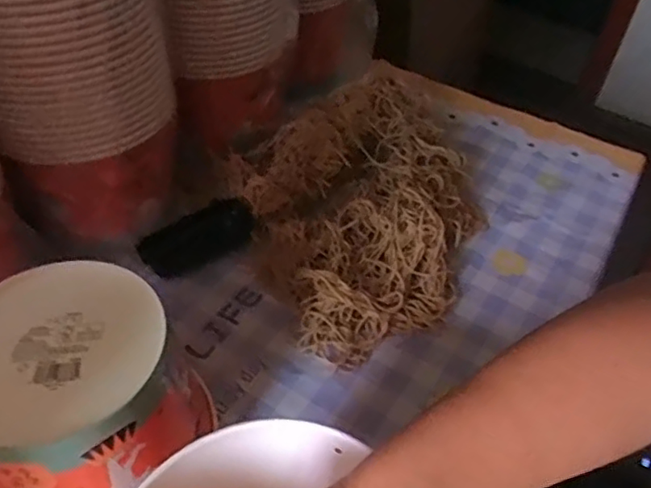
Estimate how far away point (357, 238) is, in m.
0.59
